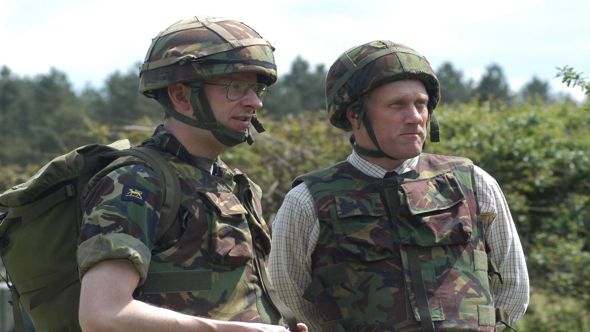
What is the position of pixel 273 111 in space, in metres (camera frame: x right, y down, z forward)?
(-1.39, -3.55, 40.22)

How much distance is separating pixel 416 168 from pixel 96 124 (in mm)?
6949

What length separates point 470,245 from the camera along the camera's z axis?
9.93 feet

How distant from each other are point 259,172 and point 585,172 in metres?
4.09

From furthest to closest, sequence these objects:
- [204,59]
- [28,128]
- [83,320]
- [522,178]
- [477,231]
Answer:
[28,128] → [522,178] → [477,231] → [204,59] → [83,320]

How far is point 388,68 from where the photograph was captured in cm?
318

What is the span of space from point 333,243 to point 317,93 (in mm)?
45409

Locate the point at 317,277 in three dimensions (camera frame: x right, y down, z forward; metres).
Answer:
(0.11, 0.56, 3.07)

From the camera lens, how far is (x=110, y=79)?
4444cm

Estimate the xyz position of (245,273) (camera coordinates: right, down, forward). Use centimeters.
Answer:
(-20, 43, 250)

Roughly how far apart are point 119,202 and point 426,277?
1.49 m

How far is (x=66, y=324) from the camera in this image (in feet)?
7.68

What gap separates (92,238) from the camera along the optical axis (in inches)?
82.1

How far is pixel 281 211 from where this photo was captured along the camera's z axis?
10.5 ft

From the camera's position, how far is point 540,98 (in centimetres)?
1006

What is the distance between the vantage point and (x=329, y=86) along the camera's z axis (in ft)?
11.4

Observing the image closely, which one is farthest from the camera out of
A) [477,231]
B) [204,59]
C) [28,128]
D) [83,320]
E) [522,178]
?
[28,128]

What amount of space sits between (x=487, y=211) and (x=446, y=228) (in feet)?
0.96

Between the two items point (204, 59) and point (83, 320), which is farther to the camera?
point (204, 59)

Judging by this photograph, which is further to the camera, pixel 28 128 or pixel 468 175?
pixel 28 128

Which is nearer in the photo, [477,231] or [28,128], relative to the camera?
[477,231]

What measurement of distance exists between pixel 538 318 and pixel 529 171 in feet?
6.86

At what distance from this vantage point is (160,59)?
2.65 meters
